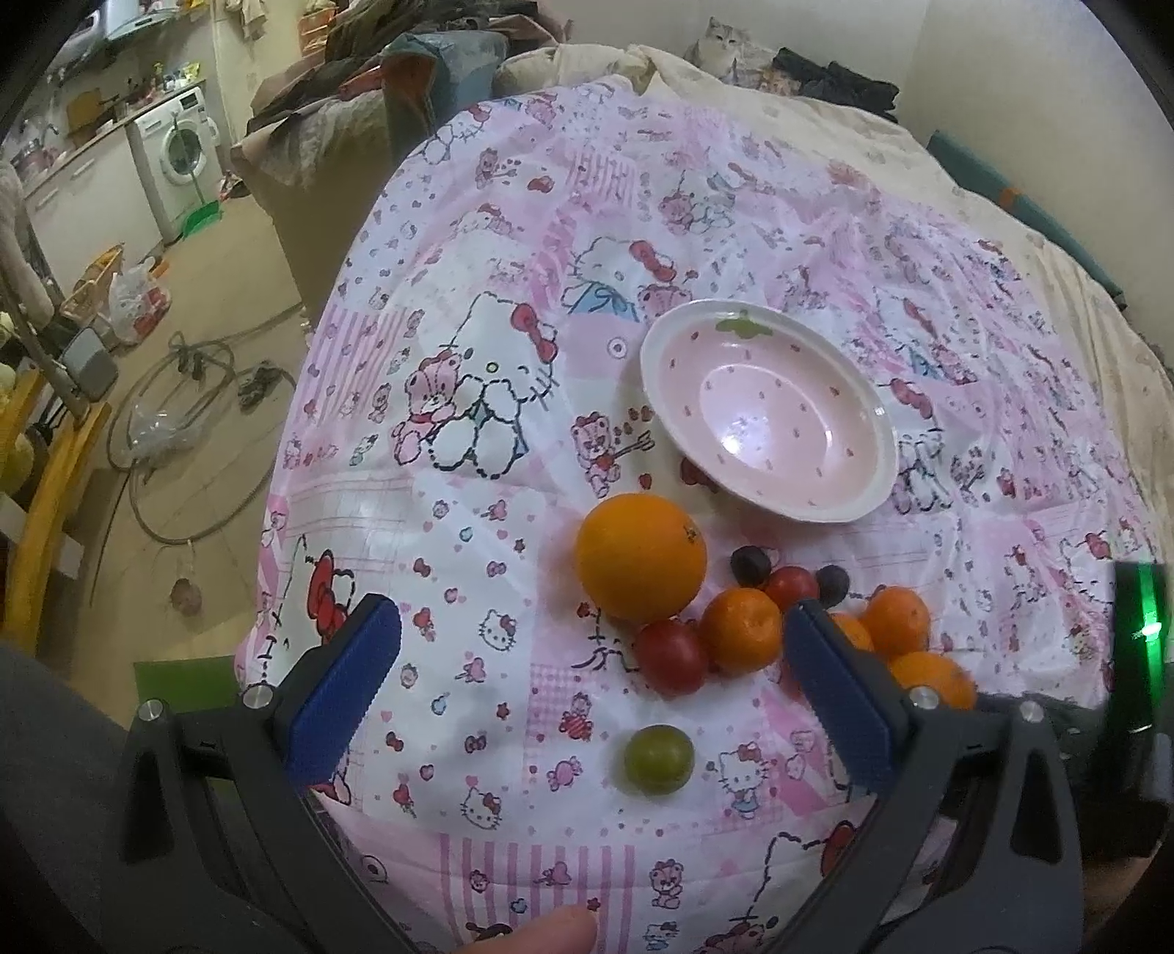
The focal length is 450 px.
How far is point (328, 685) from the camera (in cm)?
6.8
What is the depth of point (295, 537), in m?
0.241
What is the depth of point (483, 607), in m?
0.197
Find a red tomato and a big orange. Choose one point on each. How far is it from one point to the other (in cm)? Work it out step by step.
Red tomato: pixel (670, 654), depth ≈ 18.9 cm
Big orange: pixel (637, 548), depth ≈ 18.8 cm
Difference across the image ≈ 5.2 cm
Depth difference = 18.9 - 18.8 = 0.1 cm
Total distance = √(difference across the image² + depth difference²) = √(5.2² + 0.1²) = 5.2 cm
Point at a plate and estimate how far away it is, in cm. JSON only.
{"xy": [756, 398], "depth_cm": 31.4}
